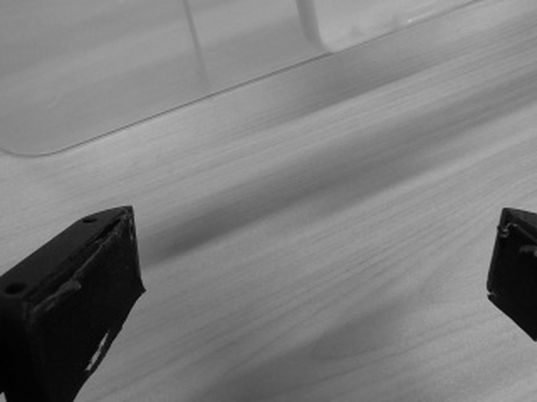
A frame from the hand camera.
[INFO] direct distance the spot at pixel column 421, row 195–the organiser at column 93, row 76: 15 cm
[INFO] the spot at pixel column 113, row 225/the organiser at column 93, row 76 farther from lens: The organiser at column 93, row 76
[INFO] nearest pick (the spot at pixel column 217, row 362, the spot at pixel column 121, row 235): The spot at pixel column 121, row 235
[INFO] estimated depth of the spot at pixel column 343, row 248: 14 cm
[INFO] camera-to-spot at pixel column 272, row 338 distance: 13 cm
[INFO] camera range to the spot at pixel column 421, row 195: 14 cm
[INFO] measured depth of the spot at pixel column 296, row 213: 14 cm
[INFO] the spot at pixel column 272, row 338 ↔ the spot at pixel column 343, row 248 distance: 4 cm
